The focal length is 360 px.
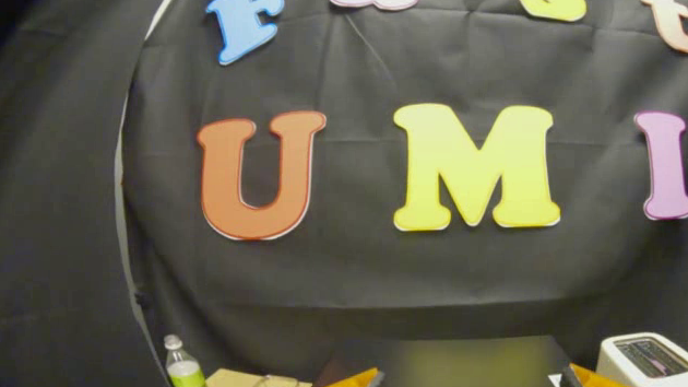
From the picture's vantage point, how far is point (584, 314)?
0.546 meters

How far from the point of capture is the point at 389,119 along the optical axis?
688 millimetres

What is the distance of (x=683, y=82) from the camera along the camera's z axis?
1.712 ft

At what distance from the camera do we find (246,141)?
2.551ft

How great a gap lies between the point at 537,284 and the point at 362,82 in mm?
580

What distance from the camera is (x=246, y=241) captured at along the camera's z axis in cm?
75.2

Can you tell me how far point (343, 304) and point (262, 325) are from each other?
0.678 feet

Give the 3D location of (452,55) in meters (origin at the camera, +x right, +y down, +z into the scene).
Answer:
(0.195, -0.332, 0.668)

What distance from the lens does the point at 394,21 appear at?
2.322 feet

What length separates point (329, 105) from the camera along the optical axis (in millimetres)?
727

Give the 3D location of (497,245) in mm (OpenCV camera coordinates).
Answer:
(280, 108, 608)

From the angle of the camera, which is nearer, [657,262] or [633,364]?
[633,364]

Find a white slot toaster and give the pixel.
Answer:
[655, 368]

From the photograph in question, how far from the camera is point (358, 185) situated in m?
0.688

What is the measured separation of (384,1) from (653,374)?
3.050 feet

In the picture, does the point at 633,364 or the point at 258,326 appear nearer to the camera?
the point at 633,364

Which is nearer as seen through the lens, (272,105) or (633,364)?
(633,364)

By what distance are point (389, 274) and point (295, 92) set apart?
48.0cm
